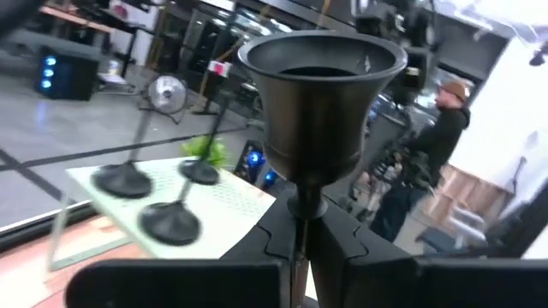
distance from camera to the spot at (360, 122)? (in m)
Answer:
0.07 m
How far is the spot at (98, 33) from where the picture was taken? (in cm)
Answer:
326 cm
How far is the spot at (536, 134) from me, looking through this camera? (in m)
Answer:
3.46 m
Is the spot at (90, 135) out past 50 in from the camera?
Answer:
Yes
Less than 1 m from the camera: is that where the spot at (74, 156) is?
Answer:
No
